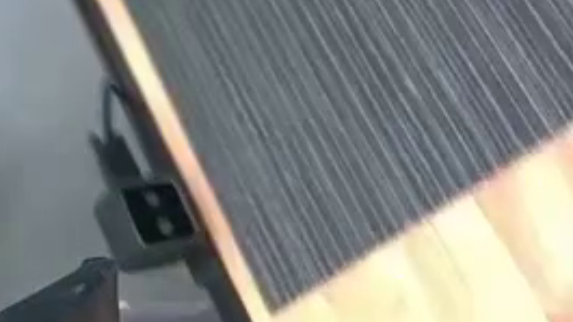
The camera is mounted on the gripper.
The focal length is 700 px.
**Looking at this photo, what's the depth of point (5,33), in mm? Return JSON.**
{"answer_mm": 1926}

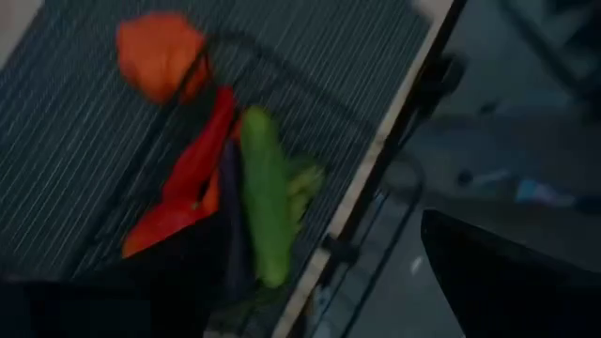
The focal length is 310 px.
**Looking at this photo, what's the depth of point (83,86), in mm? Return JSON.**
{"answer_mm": 279}

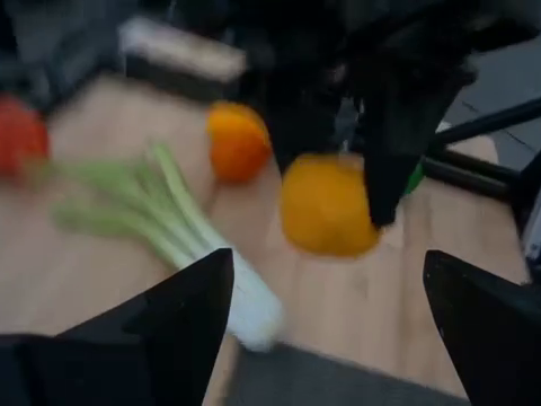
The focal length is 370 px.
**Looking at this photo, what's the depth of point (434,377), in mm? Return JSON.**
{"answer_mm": 386}

